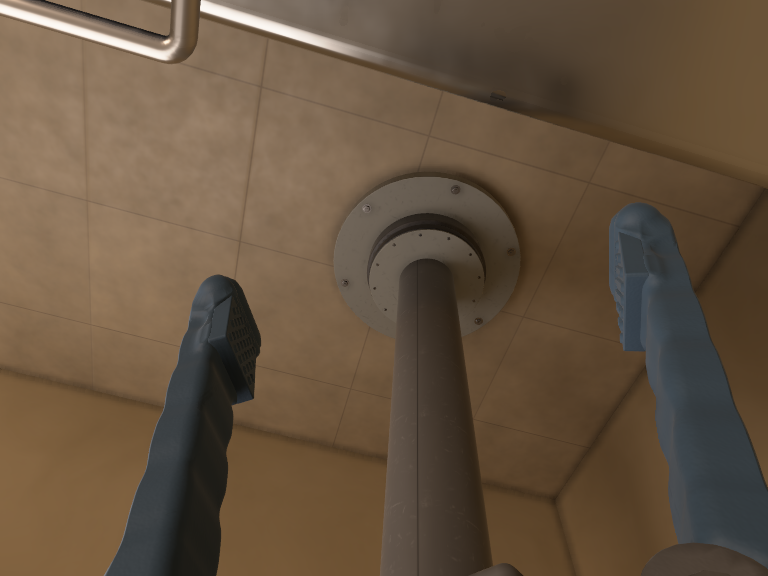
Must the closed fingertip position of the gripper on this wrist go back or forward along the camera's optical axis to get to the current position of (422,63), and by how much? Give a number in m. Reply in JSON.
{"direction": "forward", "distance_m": 0.335}

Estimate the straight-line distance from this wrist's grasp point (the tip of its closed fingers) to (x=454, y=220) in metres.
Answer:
1.209

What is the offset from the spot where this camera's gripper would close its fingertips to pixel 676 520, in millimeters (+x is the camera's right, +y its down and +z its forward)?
(39, 44, -89)

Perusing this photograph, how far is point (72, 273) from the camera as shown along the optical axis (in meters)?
1.576

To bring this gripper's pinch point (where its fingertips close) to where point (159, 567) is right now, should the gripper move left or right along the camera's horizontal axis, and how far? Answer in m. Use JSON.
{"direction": "left", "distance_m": 0.051}

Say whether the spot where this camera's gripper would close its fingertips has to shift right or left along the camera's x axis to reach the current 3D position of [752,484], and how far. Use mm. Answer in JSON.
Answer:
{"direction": "right", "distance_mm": 42}

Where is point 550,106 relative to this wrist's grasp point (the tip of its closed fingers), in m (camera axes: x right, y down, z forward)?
(0.163, -0.189, 0.349)

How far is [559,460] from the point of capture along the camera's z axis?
1851 mm

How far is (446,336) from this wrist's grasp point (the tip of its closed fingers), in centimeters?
85.8

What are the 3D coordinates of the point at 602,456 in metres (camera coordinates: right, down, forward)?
(0.758, 0.585, 1.724)

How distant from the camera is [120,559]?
0.086 metres

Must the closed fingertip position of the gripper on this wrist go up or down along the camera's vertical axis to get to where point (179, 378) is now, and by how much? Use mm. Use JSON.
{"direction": "down", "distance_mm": 27}

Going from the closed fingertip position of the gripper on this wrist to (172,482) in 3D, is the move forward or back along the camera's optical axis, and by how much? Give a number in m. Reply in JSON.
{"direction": "back", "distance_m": 0.076}

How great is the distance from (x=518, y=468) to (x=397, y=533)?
1.376 m

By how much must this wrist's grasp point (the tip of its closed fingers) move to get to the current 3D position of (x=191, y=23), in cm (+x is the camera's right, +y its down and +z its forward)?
(-12.7, -15.4, 11.8)

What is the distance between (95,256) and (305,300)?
0.661 meters

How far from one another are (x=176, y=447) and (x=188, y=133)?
54.97 inches

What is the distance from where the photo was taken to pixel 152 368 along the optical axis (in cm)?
174.8

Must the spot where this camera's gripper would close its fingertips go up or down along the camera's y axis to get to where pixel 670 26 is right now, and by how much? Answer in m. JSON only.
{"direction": "up", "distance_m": 0.251}

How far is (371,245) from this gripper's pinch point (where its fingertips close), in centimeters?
124.9
